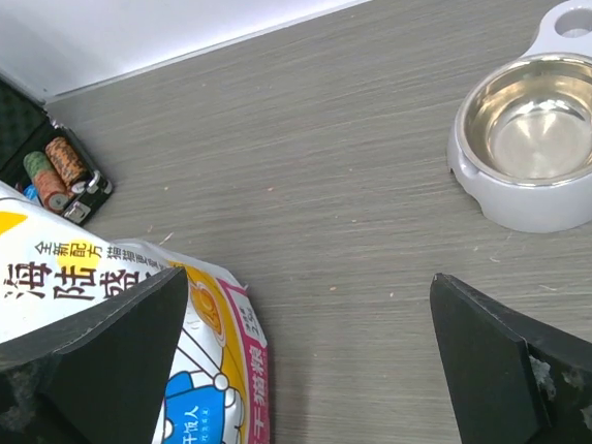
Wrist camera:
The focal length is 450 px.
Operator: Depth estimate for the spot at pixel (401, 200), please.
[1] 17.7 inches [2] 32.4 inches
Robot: [1]
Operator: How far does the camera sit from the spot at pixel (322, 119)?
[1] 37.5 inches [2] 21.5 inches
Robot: [2]
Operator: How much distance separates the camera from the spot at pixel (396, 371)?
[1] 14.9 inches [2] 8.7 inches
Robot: [1]
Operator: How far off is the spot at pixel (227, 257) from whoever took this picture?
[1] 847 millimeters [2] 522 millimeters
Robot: [2]
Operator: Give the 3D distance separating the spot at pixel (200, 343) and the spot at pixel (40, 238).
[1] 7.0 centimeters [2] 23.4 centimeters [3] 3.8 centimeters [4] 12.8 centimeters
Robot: [4]
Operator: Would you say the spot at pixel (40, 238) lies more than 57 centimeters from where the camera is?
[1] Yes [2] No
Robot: [2]
